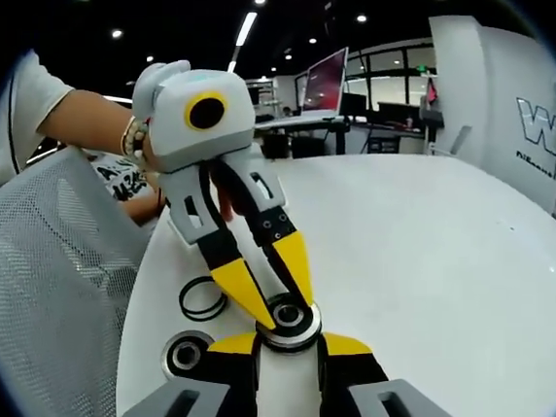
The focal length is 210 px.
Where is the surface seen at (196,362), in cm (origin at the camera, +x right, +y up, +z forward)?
(-4.9, -8.6, 8.7)

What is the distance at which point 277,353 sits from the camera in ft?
0.36

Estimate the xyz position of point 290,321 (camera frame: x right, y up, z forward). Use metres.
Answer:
(0.007, -0.070, 0.114)

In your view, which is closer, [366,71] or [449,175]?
[449,175]

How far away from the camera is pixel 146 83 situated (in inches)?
3.91

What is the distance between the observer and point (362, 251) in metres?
0.19

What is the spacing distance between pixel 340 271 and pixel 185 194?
141 mm

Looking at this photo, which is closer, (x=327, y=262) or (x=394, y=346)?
(x=394, y=346)

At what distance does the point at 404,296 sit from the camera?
133mm

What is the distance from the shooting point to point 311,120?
0.53m

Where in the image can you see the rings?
[201, 298]

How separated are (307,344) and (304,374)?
20 millimetres

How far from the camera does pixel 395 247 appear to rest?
0.19 m

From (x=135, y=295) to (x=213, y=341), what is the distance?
11.6cm

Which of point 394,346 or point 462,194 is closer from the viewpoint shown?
point 394,346

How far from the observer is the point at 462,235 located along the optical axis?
0.19 m

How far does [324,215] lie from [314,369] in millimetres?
193

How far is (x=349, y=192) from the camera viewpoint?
1.058ft
